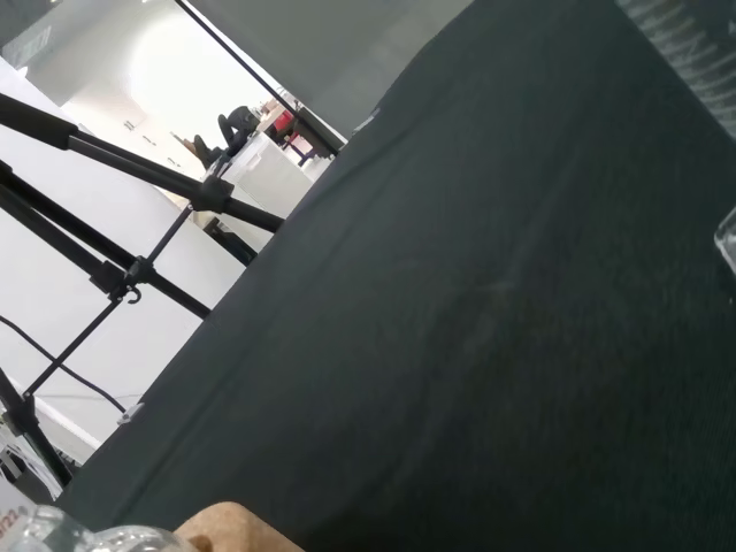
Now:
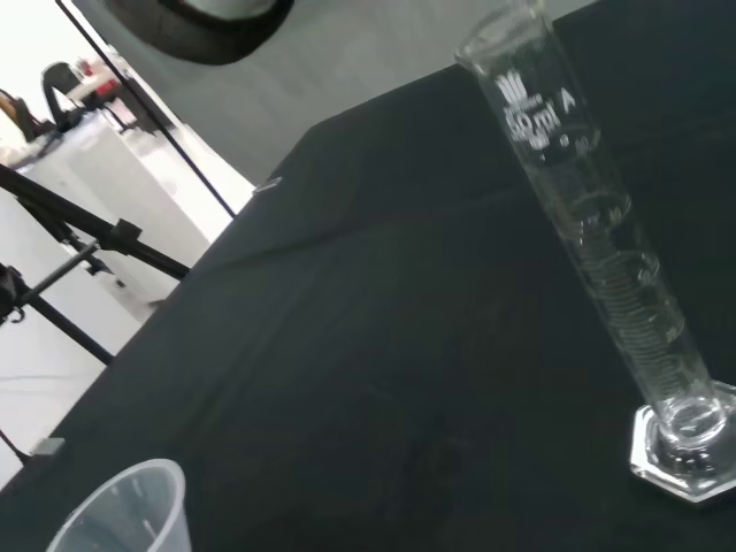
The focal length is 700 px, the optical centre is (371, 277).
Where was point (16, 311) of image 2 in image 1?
[131, 291]
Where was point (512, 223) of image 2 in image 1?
[614, 19]
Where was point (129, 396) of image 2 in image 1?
[205, 346]
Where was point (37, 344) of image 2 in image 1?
hidden
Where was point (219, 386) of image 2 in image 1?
[275, 313]
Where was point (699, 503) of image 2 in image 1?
out of view
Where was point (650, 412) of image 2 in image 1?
out of view
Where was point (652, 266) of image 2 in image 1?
out of view
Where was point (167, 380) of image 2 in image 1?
[237, 321]
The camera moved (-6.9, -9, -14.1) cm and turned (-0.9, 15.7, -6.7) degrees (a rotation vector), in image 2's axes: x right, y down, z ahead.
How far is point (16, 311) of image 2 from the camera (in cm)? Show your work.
Same point in image 1: (131, 291)
Lens distortion: small
Without the rotation = (131, 291) rotated by (0.9, -15.7, 6.7) degrees = (-111, 237)
Parallax in x = -111 − 16 = -127 px
Pixels from centre = -111 − 371 = -482 px
Depth = (focal length × move right − pixels from centre × move ahead) ÷ parallax = (700 × (-6.9) − (-482) × (-14.1)) ÷ (-127) = (-4830 − 6796.2) ÷ (-127) = -11626.2 ÷ (-127) = 91.5 cm
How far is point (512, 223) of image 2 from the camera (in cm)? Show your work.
Same point in image 1: (614, 19)
Lens distortion: small
Without the rotation = (614, 19) rotated by (0.9, -15.7, 6.7) degrees = (441, 40)
Parallax in y = 40 − 223 = -183 px
Pixels from centre = 40 − 277 = -237 px
Depth = (focal length × move down − pixels from centre × move ahead) ÷ parallax = (700 × (-9) − (-237) × (-14.1)) ÷ (-183) = (-6300 − 3341.7) ÷ (-183) = -9641.7 ÷ (-183) = 52.7 cm
